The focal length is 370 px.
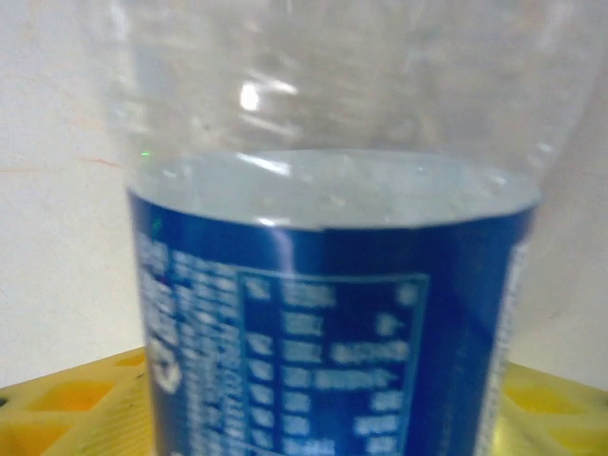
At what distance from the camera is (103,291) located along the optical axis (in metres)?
0.108

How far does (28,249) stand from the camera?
0.363 feet

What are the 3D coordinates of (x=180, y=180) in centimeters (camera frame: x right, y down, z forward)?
(-3.2, -1.3, 9.8)

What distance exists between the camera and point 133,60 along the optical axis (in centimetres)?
9.3

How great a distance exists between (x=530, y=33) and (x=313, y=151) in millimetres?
52

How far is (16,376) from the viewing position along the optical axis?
0.122m

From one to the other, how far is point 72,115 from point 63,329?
2.54 inches

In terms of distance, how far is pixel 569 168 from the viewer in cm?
7.9

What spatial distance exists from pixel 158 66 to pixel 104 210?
4.1 centimetres

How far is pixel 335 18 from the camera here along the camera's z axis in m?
0.082

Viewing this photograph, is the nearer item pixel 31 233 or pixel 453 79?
pixel 453 79

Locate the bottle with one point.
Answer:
(323, 285)

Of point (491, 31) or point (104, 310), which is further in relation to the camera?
point (104, 310)

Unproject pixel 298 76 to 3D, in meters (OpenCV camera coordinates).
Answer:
(-0.001, -0.036, 0.089)

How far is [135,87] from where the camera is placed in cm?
9.5

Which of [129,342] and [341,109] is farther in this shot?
[129,342]

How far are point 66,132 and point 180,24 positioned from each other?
0.142 ft

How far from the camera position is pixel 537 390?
0.070 metres
